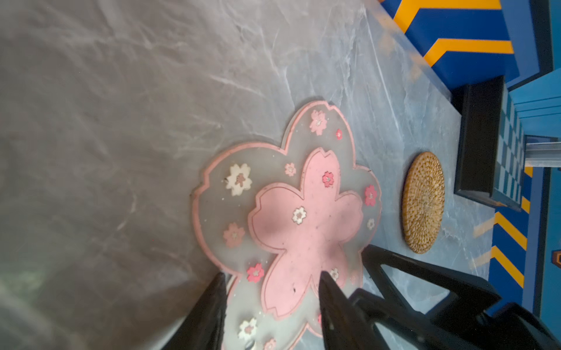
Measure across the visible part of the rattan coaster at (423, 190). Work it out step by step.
Real size: about 10.4 cm
Opposite edges: (419, 253), (427, 152)
Size in the image = sqrt((427 - 419)^2 + (253 - 152)^2) = 101 px
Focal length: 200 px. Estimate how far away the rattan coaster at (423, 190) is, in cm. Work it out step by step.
Depth = focal length * real size / size in the image = 200 * 10.4 / 101 = 20.6 cm
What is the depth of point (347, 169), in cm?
14.5
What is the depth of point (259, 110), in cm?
10.4
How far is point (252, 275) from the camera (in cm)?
10.6
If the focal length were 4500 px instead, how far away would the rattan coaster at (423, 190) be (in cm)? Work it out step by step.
Depth = focal length * real size / size in the image = 4500 * 10.4 / 101 = 463.4 cm
